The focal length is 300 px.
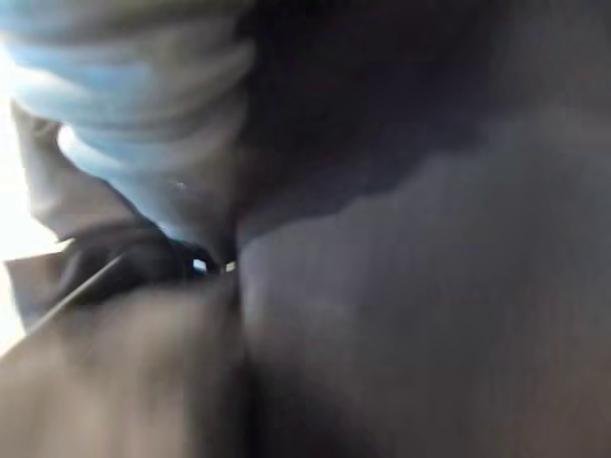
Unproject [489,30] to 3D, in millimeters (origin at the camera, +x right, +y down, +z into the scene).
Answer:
(42, -45, 63)

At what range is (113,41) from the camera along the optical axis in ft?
0.197

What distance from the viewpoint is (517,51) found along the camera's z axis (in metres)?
0.059

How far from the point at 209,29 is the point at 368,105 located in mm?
37

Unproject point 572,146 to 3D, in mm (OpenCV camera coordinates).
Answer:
(54, -19, 57)

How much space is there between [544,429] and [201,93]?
3.87 inches

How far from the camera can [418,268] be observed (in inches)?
2.83

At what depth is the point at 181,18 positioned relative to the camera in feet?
0.176

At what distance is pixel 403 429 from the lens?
0.093 m

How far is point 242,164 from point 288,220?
0.059ft

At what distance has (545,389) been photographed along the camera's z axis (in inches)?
2.47

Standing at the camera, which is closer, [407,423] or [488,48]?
[488,48]

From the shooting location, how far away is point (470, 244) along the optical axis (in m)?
0.066

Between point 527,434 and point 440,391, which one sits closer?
point 527,434

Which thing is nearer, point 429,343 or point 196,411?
point 196,411

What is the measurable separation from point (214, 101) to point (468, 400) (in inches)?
3.28

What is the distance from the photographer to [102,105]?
85 mm

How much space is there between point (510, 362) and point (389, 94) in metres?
0.065

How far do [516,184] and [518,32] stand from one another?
0.103 ft

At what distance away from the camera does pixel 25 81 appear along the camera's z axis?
0.153 ft

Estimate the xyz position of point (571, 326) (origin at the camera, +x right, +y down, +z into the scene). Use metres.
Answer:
(0.059, 0.018, 0.063)
